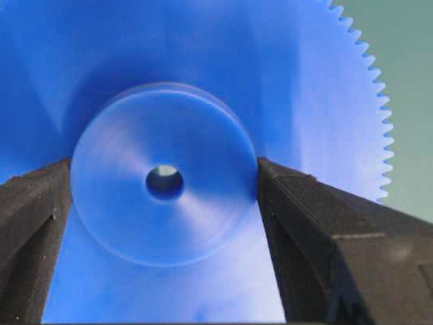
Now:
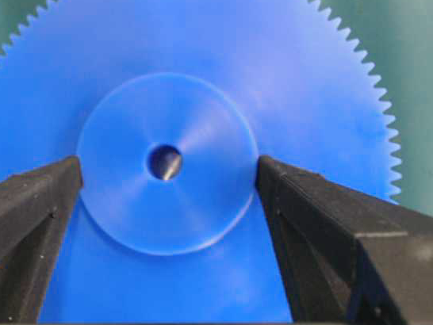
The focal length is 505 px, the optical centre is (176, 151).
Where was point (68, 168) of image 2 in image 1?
moved
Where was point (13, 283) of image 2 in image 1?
on the gripper
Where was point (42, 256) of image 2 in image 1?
moved
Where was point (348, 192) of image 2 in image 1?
on the gripper
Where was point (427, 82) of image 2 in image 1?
out of view
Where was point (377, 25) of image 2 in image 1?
out of view
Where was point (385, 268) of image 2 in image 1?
on the gripper
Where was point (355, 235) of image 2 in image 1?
on the gripper
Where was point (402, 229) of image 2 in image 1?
on the gripper
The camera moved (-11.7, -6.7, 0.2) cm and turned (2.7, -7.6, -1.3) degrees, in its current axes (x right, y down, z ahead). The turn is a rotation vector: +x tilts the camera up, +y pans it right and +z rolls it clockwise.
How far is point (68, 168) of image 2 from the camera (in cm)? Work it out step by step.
Same point in image 1: it moved, so can't triangulate
Depth ≈ 16.9 cm
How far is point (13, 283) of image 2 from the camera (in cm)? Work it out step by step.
Same point in image 1: it moves with the camera, so can't triangulate
Depth ≈ 13.0 cm
